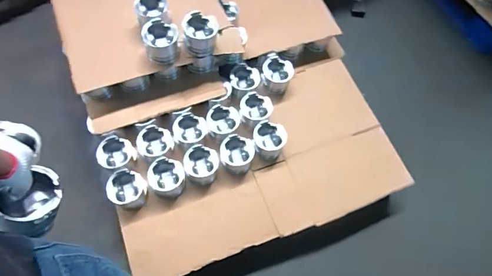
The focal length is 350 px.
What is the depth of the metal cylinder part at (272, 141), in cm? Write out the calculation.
Opposite edges: (268, 120), (268, 161)
Actual size ≈ 14.7 cm
Size in pixels = 161 - 120 = 41 px
Depth = focal length × actual size / size in pixels = 350 × 14.7 / 41 = 125.5 cm
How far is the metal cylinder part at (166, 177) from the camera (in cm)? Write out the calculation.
Opposite edges: (165, 156), (165, 198)
Actual size ≈ 13.8 cm
Size in pixels = 198 - 156 = 42 px
Depth = focal length × actual size / size in pixels = 350 × 13.8 / 42 = 115.0 cm
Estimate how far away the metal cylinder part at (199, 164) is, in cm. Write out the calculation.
Opposite edges: (201, 144), (201, 185)
Actual size ≈ 14.1 cm
Size in pixels = 185 - 144 = 41 px
Depth = focal length × actual size / size in pixels = 350 × 14.1 / 41 = 120.4 cm
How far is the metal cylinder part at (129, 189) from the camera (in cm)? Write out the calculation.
Opposite edges: (105, 189), (147, 189)
Actual size ≈ 13.6 cm
Size in pixels = 147 - 105 = 42 px
Depth = focal length × actual size / size in pixels = 350 × 13.6 / 42 = 113.3 cm
